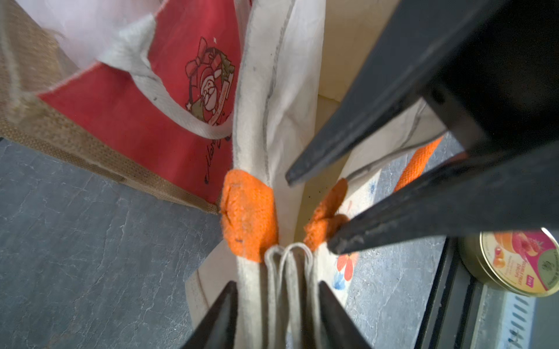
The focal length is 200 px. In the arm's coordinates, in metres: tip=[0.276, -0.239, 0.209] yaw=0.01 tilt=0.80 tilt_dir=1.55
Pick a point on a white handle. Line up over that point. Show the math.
White handle: at (125, 56)
Where the gripper would land: (277, 286)
Offset right in the image ≈ -0.077 m
Offset up in the image ≈ 0.104 m
Image right, in the arm's axes = (cos(yaw), sin(yaw)) = (cos(0.01), sin(0.01)) = (1.000, 0.010)
Image up, in the arm's axes = (-sin(yaw), cos(yaw)) = (-0.010, 1.000)
Move = offset right × image right + offset up × image up = -0.077 × (1.000, 0.010) + 0.104 × (-0.010, 1.000) = (-0.078, 0.103) m
Goal = tip + move = (0.276, -0.239) + (-0.078, 0.103) = (0.198, -0.136) m
Length of the move = √((-0.078)² + 0.103²) = 0.129 m
Lined up already (within 0.02 m)? 0.129 ≥ 0.02, so no
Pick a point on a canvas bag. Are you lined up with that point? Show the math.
Canvas bag: at (92, 121)
Where the gripper would land: (277, 286)
Offset right in the image ≈ -0.102 m
Offset up in the image ≈ 0.079 m
Image right, in the arm's axes = (cos(yaw), sin(yaw)) = (cos(0.01), sin(0.01)) = (1.000, 0.010)
Image up, in the arm's axes = (-sin(yaw), cos(yaw)) = (-0.010, 1.000)
Move = offset right × image right + offset up × image up = -0.102 × (1.000, 0.010) + 0.079 × (-0.010, 1.000) = (-0.103, 0.078) m
Goal = tip + move = (0.276, -0.239) + (-0.103, 0.078) = (0.173, -0.161) m
Length of the move = √((-0.103)² + 0.078²) = 0.129 m
Lined up (within 0.02 m)? 0.129 ≥ 0.02, so no
